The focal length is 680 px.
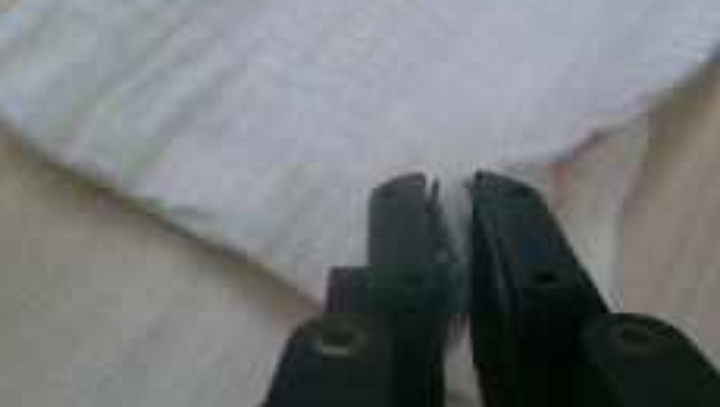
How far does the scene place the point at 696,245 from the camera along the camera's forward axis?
5.95 inches

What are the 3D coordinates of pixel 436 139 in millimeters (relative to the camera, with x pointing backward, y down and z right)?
(-154, -15, 18)

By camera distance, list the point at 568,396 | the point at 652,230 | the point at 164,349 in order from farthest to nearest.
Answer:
1. the point at 652,230
2. the point at 164,349
3. the point at 568,396

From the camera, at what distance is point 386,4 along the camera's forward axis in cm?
17.2

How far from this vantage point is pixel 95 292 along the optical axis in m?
0.134

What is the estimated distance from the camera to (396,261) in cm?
7.9

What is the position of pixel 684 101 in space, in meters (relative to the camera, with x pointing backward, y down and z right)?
(-0.168, -0.026, 0.082)

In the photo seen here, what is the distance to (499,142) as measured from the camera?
0.153m

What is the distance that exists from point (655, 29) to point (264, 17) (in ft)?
0.333

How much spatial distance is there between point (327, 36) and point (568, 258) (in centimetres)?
10.4

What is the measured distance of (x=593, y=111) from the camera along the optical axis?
0.159 m

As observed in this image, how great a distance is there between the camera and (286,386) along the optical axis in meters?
0.064

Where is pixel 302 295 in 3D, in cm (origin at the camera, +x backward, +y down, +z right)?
(-13.8, 1.9, -1.1)

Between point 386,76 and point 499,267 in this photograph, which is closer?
point 499,267

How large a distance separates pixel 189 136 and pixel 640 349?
10.9 centimetres

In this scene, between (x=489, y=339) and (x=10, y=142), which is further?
(x=10, y=142)

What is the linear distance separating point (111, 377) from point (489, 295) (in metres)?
0.079

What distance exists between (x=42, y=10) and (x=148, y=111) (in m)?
0.038

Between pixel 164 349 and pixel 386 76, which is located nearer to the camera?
pixel 164 349

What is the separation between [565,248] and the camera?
0.265 ft

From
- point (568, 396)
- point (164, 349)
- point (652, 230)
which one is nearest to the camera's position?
point (568, 396)

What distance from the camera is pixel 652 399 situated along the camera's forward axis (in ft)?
0.198
